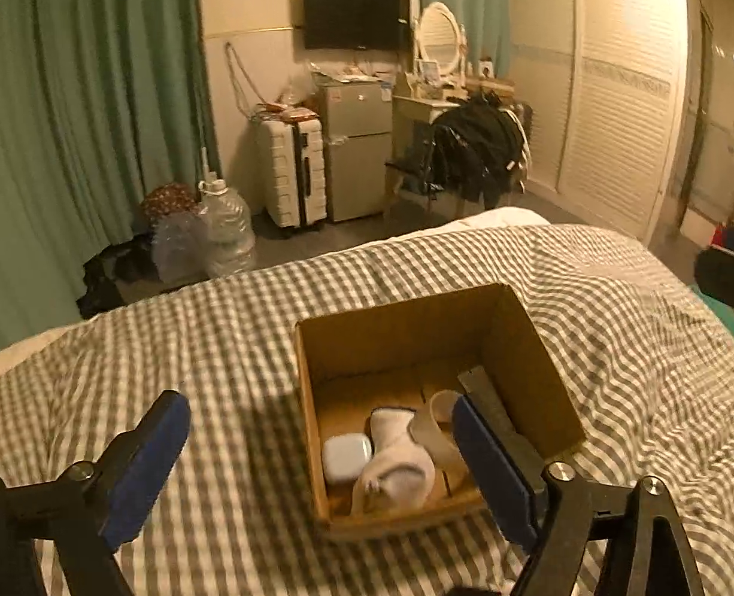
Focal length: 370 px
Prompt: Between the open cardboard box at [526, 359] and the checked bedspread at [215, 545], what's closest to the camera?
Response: The checked bedspread

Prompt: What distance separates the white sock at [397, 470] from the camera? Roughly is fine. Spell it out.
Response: Twenty-five centimetres

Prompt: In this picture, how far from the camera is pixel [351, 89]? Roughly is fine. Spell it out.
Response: One hundred sixty-six centimetres

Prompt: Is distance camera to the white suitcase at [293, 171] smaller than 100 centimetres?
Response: No

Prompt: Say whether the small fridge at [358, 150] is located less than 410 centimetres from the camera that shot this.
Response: Yes

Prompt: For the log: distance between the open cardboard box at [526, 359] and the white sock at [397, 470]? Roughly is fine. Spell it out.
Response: Seventeen centimetres

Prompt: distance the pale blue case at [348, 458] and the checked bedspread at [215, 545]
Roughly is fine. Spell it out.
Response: Fourteen centimetres

